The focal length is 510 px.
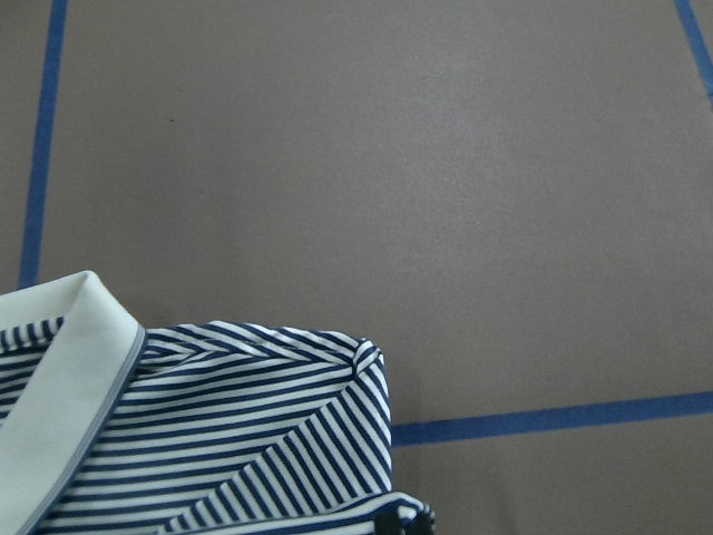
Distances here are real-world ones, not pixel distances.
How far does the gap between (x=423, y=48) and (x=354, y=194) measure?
110 millimetres

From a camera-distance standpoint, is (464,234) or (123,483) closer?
(123,483)

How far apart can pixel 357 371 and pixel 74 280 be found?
0.484ft

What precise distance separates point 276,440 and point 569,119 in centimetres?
24.3

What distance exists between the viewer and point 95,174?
11.47 inches

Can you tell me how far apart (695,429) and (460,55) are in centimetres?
24.4

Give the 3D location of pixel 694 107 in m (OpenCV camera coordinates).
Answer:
(0.202, -0.095, 0.308)

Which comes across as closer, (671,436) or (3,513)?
(3,513)

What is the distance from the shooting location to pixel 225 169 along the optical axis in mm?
293

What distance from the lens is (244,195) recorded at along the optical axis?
0.944 ft

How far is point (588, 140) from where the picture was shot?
0.30 meters

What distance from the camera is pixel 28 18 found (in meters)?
0.33

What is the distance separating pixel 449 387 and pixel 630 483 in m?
0.09

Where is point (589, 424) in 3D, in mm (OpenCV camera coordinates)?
(112, 76, 249)

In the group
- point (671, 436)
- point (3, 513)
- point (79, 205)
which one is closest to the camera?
point (3, 513)

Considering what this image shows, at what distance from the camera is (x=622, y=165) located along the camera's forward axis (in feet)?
0.97

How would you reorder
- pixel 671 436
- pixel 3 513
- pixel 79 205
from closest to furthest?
pixel 3 513 < pixel 671 436 < pixel 79 205

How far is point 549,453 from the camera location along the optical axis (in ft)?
0.80

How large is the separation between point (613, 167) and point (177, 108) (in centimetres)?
25.6

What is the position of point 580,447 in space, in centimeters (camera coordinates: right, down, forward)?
(10.6, 8.7, 24.5)

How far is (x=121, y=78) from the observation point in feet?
1.02

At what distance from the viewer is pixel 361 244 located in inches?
10.98

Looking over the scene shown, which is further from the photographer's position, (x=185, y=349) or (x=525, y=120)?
(x=525, y=120)
